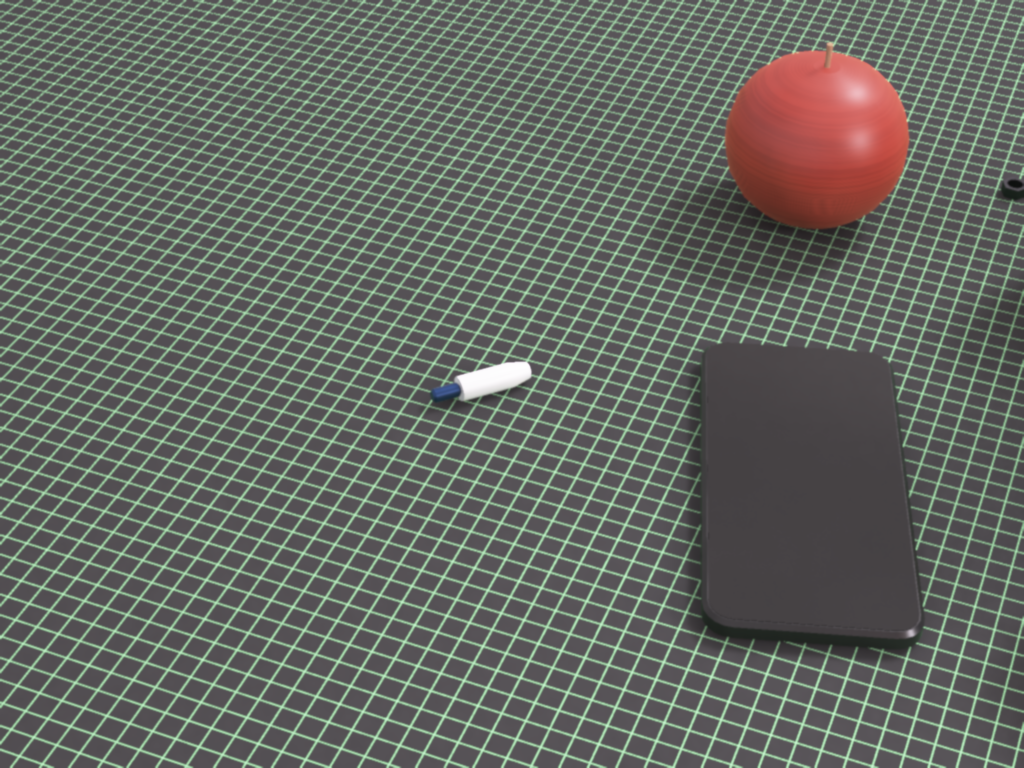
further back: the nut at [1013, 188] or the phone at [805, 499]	The nut.
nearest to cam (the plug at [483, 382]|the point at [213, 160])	The plug at [483, 382].
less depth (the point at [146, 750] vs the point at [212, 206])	The point at [146, 750].
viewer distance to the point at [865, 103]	77.7 cm.
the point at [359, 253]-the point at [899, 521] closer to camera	The point at [899, 521].
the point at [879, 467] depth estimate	69.1 cm.
